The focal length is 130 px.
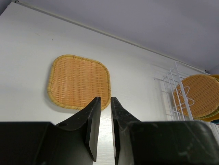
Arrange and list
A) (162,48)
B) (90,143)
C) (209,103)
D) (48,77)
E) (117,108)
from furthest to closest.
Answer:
1. (162,48)
2. (209,103)
3. (48,77)
4. (117,108)
5. (90,143)

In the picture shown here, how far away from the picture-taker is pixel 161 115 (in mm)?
522

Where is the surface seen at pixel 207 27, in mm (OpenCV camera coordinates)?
(481, -279, 658)

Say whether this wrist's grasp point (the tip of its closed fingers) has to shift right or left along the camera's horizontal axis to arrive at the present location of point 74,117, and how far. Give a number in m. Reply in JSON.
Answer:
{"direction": "left", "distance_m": 0.017}

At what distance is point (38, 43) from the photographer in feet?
1.51

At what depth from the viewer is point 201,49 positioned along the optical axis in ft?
2.52

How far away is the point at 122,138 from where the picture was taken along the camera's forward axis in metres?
0.05

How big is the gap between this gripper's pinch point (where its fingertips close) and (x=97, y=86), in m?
0.29

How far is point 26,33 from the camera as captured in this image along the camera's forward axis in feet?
1.52

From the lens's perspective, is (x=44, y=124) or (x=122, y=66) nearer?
(x=44, y=124)

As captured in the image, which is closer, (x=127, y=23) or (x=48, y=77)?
(x=48, y=77)

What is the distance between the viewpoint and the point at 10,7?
49.9cm

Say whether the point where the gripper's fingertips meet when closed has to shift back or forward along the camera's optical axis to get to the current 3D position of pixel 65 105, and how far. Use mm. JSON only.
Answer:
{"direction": "forward", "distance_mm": 213}

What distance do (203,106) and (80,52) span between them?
1.685 feet

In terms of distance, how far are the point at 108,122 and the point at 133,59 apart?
353 mm

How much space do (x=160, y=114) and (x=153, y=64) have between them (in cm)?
27.6

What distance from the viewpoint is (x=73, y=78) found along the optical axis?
16.37 inches

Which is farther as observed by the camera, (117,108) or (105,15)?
(105,15)

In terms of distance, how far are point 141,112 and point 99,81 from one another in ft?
0.63

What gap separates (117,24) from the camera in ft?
2.12

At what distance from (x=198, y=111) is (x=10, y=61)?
0.66 m

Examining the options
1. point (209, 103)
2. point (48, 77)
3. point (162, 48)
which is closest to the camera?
point (48, 77)

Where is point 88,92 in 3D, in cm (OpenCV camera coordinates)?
(-6.8, 2.4, 41.4)

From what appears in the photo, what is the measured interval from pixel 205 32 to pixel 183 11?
193 millimetres

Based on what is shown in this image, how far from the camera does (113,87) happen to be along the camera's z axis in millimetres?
494

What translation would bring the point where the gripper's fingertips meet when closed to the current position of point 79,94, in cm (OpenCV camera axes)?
(-8.7, 1.3, 24.8)

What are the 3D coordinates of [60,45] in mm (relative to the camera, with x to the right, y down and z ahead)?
(-187, -147, 498)
